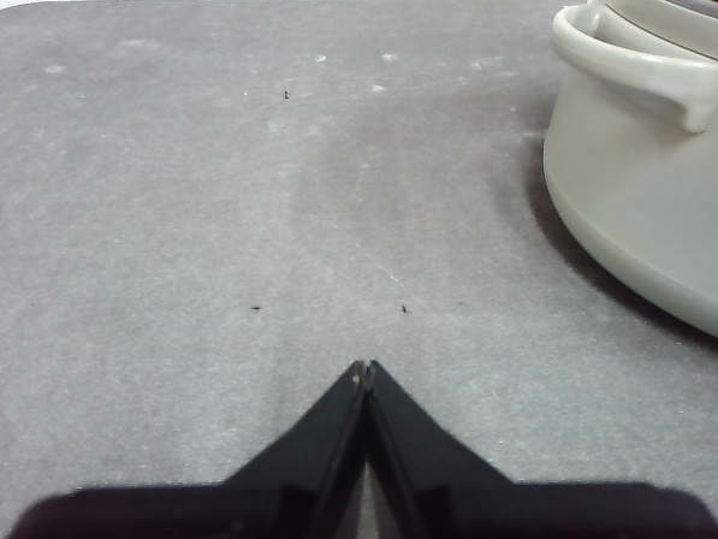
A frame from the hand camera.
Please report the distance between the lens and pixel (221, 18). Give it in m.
0.604
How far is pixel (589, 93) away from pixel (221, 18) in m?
0.482
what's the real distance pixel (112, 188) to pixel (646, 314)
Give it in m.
0.312
